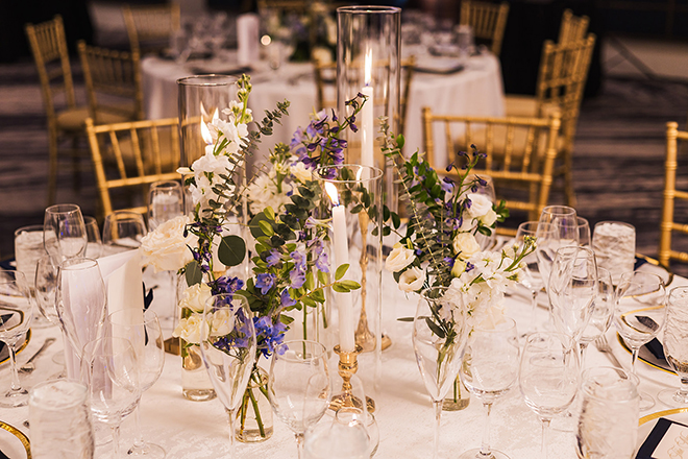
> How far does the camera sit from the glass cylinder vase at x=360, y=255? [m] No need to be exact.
Approximately 1.6 metres
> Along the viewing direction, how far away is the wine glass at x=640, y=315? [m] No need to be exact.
Approximately 1.7 metres
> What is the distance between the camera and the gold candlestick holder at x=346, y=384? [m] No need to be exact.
Approximately 1.5 metres
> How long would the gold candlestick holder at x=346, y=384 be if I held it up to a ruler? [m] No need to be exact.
Approximately 0.1 metres
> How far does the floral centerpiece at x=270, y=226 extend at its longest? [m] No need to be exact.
Approximately 0.5 metres
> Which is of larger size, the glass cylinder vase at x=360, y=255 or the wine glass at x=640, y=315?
The glass cylinder vase
